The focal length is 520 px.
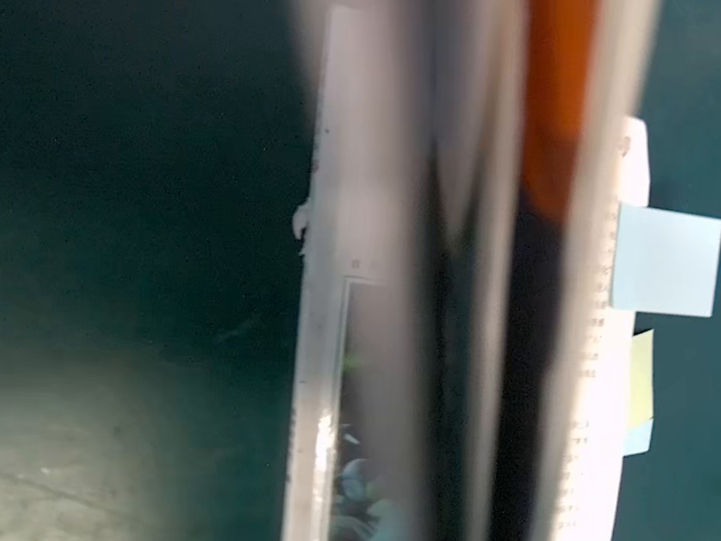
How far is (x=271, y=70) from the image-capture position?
172 mm

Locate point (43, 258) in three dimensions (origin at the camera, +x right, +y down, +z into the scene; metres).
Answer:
(-0.080, -0.002, 0.148)

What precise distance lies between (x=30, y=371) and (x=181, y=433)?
0.140 ft

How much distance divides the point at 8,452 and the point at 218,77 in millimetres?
110

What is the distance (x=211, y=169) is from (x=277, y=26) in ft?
0.155

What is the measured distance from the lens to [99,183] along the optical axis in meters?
0.153

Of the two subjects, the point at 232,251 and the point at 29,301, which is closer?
the point at 29,301

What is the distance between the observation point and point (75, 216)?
0.151 metres

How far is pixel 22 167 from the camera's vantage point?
0.144m

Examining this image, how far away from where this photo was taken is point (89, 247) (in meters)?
0.152

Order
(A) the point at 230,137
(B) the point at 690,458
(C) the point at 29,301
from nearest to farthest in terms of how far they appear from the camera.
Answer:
(C) the point at 29,301
(A) the point at 230,137
(B) the point at 690,458

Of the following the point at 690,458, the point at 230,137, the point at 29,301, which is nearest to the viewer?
the point at 29,301

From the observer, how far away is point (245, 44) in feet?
0.552

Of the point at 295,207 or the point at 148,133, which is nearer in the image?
the point at 148,133

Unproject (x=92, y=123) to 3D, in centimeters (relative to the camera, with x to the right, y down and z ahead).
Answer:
(-6.8, -3.5, 15.1)

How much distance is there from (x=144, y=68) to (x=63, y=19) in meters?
0.019

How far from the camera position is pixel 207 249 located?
0.168 metres

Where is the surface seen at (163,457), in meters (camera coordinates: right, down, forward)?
(-0.058, 0.053, 0.166)

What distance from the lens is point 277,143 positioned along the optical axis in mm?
175

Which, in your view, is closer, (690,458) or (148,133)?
(148,133)

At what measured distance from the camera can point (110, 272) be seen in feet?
0.510

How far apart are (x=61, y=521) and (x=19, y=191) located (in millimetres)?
83

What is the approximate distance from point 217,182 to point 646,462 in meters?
0.302
